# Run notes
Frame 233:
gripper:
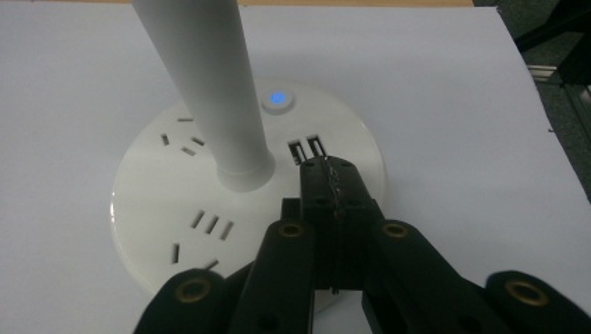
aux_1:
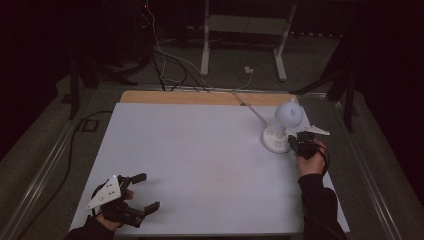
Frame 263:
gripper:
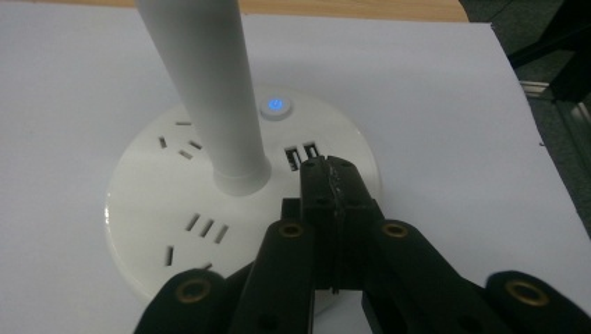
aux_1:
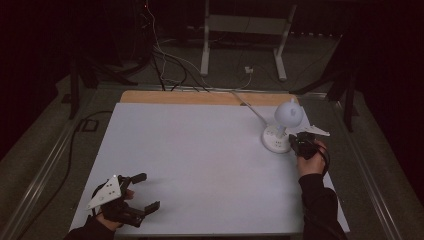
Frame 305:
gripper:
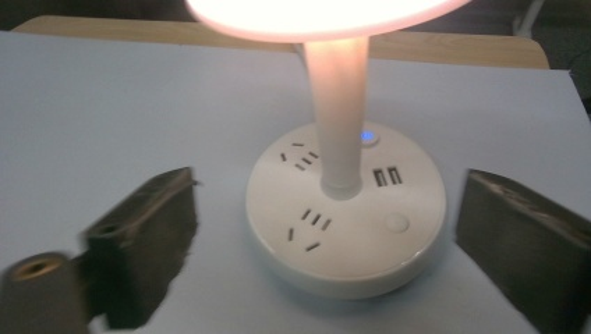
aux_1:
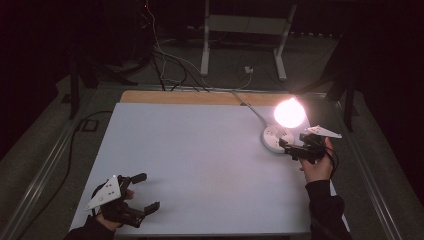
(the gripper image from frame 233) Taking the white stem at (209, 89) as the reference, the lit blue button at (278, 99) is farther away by 2.6 inches.
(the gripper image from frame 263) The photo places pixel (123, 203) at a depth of 4.9 inches.
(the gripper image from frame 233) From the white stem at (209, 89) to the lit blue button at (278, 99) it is 2.8 inches.
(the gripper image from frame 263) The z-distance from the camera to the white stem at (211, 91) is 3.2 inches.
